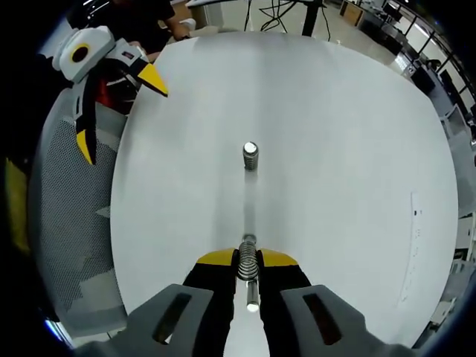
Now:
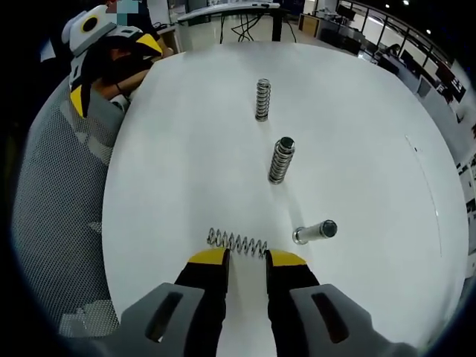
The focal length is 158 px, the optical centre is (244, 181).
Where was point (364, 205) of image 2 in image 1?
[319, 271]
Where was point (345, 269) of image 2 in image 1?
hidden
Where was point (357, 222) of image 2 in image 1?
hidden
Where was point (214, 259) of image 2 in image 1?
on the gripper
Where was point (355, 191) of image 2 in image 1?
[317, 259]
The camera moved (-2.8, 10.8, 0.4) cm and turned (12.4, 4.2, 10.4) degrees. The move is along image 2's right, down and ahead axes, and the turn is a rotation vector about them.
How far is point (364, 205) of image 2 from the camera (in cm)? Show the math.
In image 1: (319, 271)
Lens distortion: too large to triangulate
Estimated depth: about 14.5 cm
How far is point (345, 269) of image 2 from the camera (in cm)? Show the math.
In image 1: hidden, so can't triangulate
Estimated depth: about 11.9 cm
